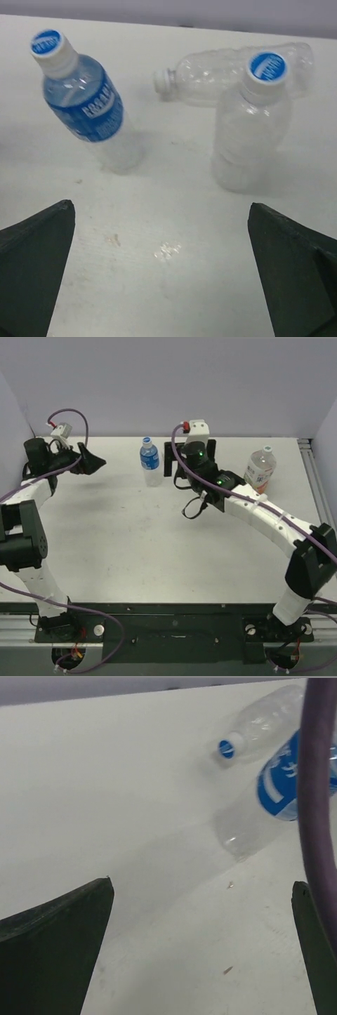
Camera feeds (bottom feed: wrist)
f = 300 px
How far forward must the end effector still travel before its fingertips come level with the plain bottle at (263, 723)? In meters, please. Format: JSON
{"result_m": 0.353}
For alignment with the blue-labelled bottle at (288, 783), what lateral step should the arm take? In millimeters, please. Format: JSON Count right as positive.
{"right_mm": 67}
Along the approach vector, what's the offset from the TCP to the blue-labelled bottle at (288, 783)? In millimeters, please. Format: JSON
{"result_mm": 121}
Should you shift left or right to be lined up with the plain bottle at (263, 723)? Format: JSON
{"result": "right"}
